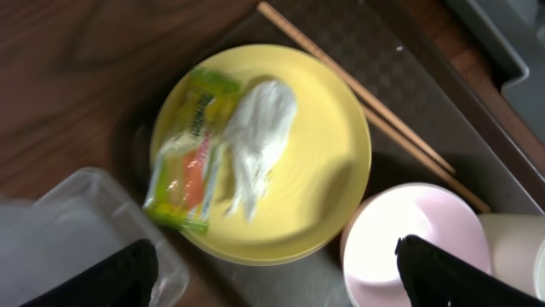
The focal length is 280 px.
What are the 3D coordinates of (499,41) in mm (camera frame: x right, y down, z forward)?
(200, -100, 243)

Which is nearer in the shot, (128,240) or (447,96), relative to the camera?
(128,240)

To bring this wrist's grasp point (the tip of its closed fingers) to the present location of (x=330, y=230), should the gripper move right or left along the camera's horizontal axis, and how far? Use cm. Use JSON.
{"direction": "right", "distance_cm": 4.9}

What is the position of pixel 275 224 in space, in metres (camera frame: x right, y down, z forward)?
(0.001, 0.063, 0.248)

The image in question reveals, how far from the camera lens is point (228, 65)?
0.239 metres

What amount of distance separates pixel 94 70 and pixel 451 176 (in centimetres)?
34.8

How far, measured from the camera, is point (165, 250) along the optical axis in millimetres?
235

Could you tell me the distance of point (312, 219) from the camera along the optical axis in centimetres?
24.9

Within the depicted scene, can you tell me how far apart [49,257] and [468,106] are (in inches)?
16.03

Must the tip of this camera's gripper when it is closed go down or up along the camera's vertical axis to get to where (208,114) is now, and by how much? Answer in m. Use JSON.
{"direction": "up", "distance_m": 0.066}

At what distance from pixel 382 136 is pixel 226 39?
0.171 meters

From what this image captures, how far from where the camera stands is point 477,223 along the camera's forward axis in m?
0.212

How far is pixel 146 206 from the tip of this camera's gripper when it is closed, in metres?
0.146

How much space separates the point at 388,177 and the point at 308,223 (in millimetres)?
87

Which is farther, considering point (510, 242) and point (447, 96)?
point (447, 96)

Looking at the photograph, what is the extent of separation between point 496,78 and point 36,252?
45.5 centimetres

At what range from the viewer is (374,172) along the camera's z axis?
259 mm

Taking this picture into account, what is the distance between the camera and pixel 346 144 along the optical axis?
0.824 ft

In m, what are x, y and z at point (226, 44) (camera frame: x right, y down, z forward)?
(-0.045, -0.100, 0.254)

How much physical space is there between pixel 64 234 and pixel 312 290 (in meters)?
0.223

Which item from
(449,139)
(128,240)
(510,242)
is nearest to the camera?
(510,242)

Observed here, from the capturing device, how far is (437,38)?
0.891ft

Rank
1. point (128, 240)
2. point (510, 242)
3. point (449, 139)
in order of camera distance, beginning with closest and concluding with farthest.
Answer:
point (510, 242) < point (128, 240) < point (449, 139)

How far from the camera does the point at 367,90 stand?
26.4cm

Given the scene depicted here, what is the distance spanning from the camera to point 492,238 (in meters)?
0.214

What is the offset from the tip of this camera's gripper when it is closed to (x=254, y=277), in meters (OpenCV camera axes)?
(-0.017, 0.077, 0.151)

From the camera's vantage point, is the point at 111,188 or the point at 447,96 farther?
the point at 447,96
